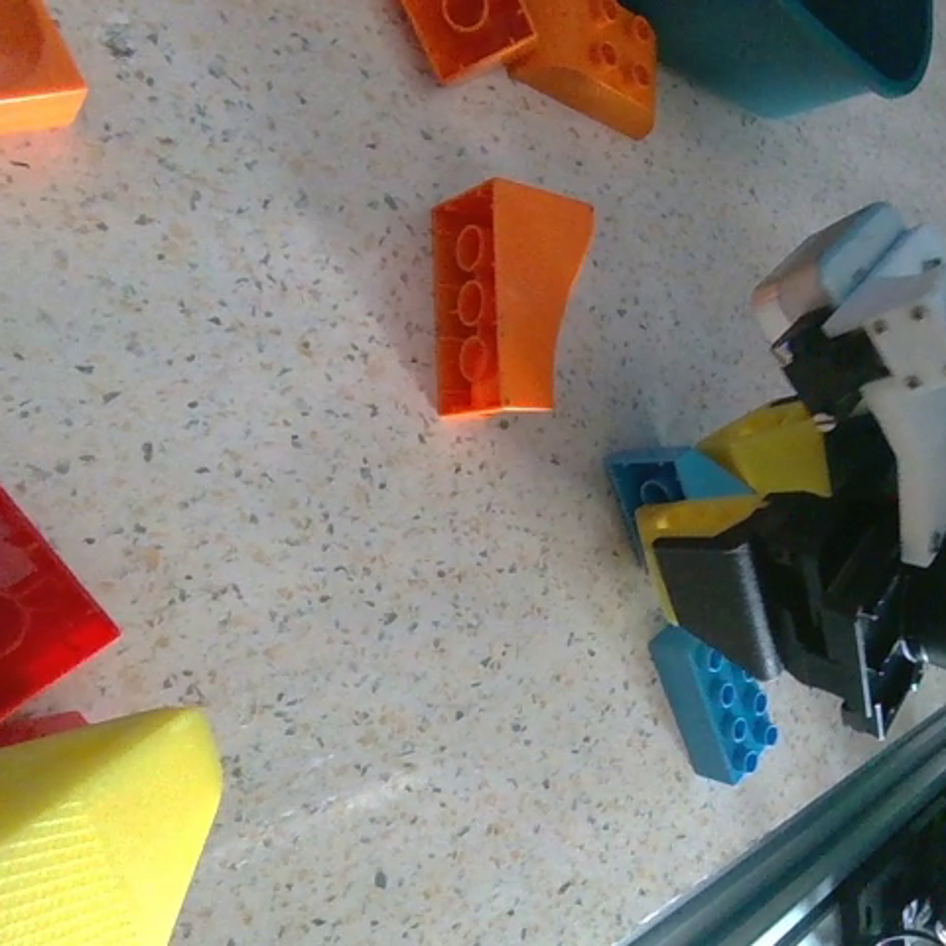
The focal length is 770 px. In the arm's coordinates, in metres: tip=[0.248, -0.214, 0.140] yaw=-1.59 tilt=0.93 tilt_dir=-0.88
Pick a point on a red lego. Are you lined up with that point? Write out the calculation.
Red lego: at (26, 621)
Going straight down, the gripper lands at: (215, 640)
Error right in the picture: about -0.041 m
Error up in the picture: about 0.009 m
Picture right, in the arm's axes = (cos(yaw), sin(yaw)) = (cos(-1.59), sin(-1.59)) = (-0.019, -1.000)
Picture up, in the arm's axes = (-sin(yaw), cos(yaw)) = (1.000, -0.019)
Move = error right * picture right + error up * picture up = -0.041 * (-0.019, -1.000) + 0.009 * (1.000, -0.019) = (0.010, 0.041) m
Goal = tip + move = (0.248, -0.214) + (0.010, 0.041) = (0.258, -0.173) m
Distance to move = sqrt(0.010^2 + 0.041^2) = 0.042 m
Lined up (within 0.02 m)? 0.042 >= 0.02, so no
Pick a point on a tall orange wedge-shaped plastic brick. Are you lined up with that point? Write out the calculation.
Tall orange wedge-shaped plastic brick: at (509, 241)
Going straight down, the gripper lands at: (215, 640)
Error right in the picture: about 0.062 m
Error up in the picture: about 0.105 m
Picture right, in the arm's axes = (cos(yaw), sin(yaw)) = (cos(-1.59), sin(-1.59)) = (-0.019, -1.000)
Picture up, in the arm's axes = (-sin(yaw), cos(yaw)) = (1.000, -0.019)
Move = error right * picture right + error up * picture up = 0.062 * (-0.019, -1.000) + 0.105 * (1.000, -0.019) = (0.104, -0.064) m
Goal = tip + move = (0.248, -0.214) + (0.104, -0.064) = (0.352, -0.278) m
Distance to move = sqrt(0.104^2 + (-0.064)^2) = 0.122 m
Lined up (within 0.02 m)? 0.122 >= 0.02, so no
